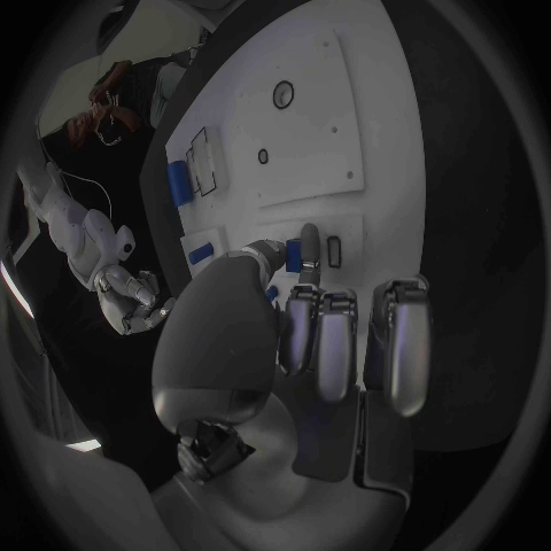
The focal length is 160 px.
1. distance from camera to the point at 362,282? Report lengths in centimeters. A rough figure will do.
Around 13 cm
2. what's the real distance the point at 324,134 to the point at 387,204
Report lengths in centimeters. A rough figure will do.
Around 7 cm
3. Of the point at 177,184 and the point at 387,204, which has the smaller depth?
The point at 387,204
4. Let me check the distance from the point at 382,154 to the point at 362,282. Report lengths in centimeters. A rough figure will do.
Around 9 cm
